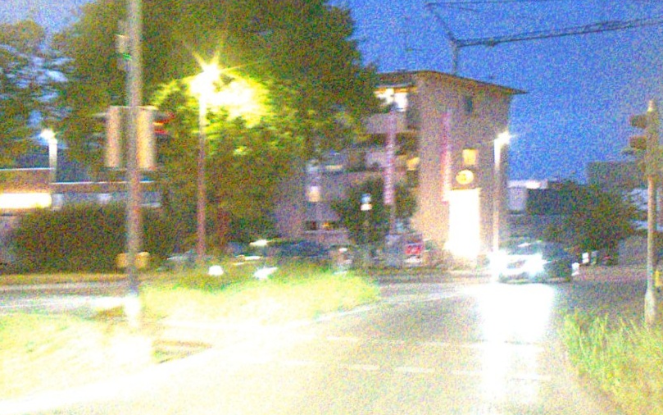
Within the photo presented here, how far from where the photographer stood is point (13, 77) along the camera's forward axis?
36511mm

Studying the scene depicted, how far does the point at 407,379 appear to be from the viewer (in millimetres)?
14105

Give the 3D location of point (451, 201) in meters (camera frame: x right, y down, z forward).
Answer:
(5.43, -0.24, 60.26)

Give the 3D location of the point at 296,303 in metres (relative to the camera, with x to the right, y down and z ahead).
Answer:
(-0.61, 1.58, 22.76)

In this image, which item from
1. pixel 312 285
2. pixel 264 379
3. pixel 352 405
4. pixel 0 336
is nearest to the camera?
pixel 352 405

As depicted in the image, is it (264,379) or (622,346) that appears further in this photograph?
(622,346)

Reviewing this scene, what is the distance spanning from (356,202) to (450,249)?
731 cm

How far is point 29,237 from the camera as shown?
43.7 metres

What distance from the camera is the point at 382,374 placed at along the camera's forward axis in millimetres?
14572

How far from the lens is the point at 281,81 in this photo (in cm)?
4073

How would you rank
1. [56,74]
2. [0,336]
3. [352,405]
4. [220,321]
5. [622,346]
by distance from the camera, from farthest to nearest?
[56,74]
[220,321]
[622,346]
[0,336]
[352,405]

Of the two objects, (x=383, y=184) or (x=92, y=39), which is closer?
(x=92, y=39)

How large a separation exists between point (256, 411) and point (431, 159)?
6074 centimetres

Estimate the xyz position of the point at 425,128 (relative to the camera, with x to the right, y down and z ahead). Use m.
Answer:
(5.04, -4.02, 71.10)

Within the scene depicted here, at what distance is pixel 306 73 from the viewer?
133 feet

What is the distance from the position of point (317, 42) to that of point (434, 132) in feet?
105

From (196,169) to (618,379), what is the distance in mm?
30476

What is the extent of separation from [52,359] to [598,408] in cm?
518

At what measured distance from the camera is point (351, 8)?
136ft

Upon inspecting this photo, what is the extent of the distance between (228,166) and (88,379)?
102 ft

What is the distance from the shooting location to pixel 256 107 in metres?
40.1

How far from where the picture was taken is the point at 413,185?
71.1 m
